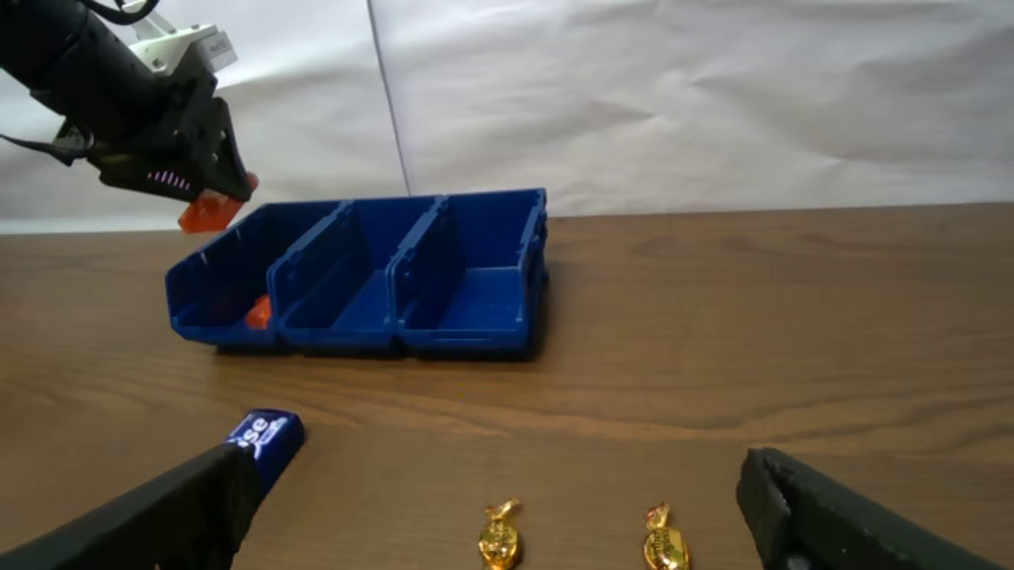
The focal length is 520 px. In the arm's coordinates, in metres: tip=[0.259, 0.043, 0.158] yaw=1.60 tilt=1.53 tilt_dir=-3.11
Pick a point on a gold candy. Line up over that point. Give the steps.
Gold candy: pixel (498, 537)
Spot straight below the gripper: below the picture
Gap right in the picture ≈ -0.025 m
Gap up in the picture ≈ 0.091 m
Picture right, in the arm's axes = (cos(yaw), sin(yaw)) = (cos(1.60), sin(1.60)) = (-0.029, 1.000)
Picture up, in the arm's axes = (-sin(yaw), cos(yaw)) = (-1.000, -0.029)
Move = gap right · picture right + gap up · picture up = -0.025 · (-0.029, 1.000) + 0.091 · (-1.000, -0.029) = (-0.090, -0.028) m
Target = tip + move = (0.259, 0.043) + (-0.090, -0.028) = (0.169, 0.015) m
Distance to move = √((-0.090)² + (-0.028)²) = 0.094 m
Lined up to begin with (within 0.02 m)? 0.094 ≥ 0.02, so no
